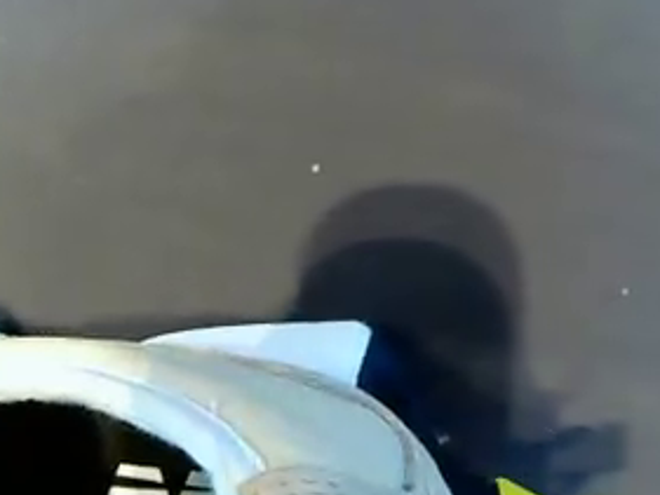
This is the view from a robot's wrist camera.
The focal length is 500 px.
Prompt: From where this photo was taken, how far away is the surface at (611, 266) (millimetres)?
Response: Maybe 143 millimetres.

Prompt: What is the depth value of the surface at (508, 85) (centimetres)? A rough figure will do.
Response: 16 centimetres from the camera.

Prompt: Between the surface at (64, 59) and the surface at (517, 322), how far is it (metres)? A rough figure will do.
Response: approx 0.21 metres

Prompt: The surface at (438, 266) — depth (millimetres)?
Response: It's about 151 millimetres away.

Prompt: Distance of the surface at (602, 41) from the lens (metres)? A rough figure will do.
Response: Roughly 0.16 metres from the viewpoint.

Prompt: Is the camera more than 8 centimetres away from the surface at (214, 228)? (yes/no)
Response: Yes

